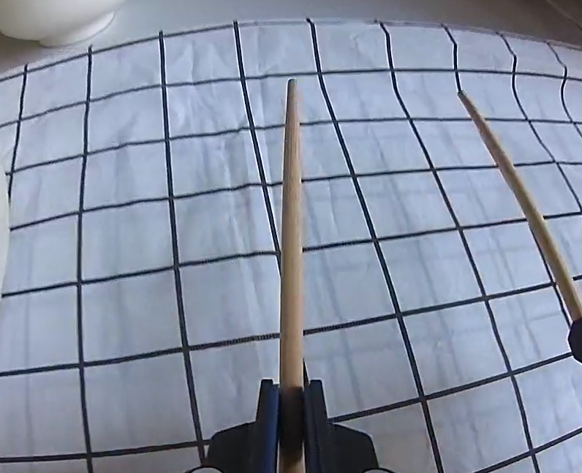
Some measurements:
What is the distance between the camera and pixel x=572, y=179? I'd say 25.0 cm.
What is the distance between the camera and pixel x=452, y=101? I'd say 27.4 cm.
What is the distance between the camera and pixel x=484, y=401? I'd say 17.7 cm.
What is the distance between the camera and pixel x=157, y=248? I'd say 20.2 cm.
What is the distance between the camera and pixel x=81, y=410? I'd say 16.2 cm.
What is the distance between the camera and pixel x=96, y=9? I'd say 25.3 cm.
